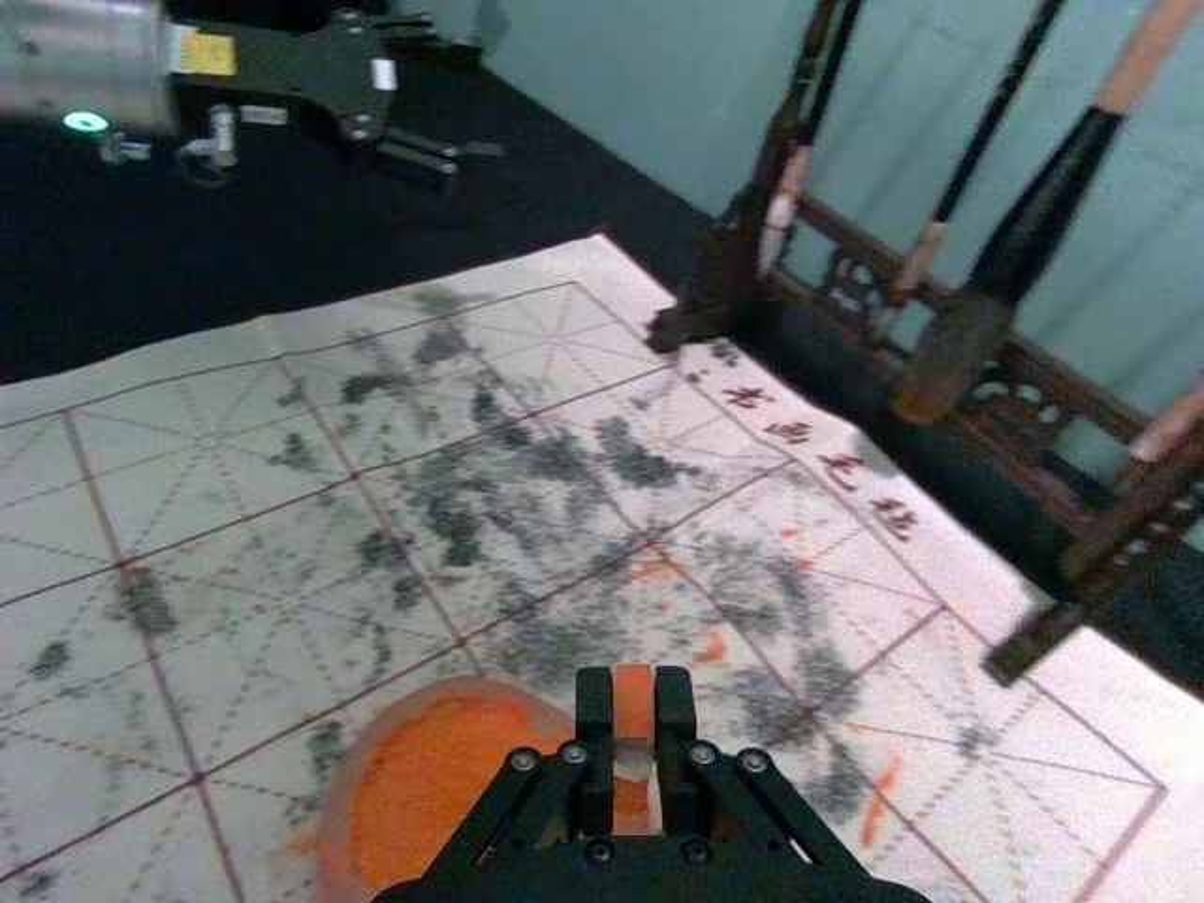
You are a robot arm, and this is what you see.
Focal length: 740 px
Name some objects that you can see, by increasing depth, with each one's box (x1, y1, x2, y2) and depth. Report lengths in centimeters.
- bowl of orange powder: [318, 677, 574, 903], 23.5 cm
- dark wooden brush rack: [766, 196, 1204, 685], 32.7 cm

